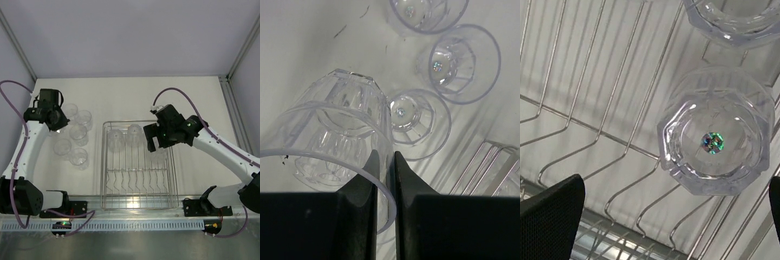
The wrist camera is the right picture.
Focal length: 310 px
the dish rack at (521,113) side relative to gripper (left/right): left
fingertip proximity the cups at (743,90) or the small iridescent stickers at (712,142): small iridescent stickers
estimated depth of the dish rack at (521,113) (mm): 318
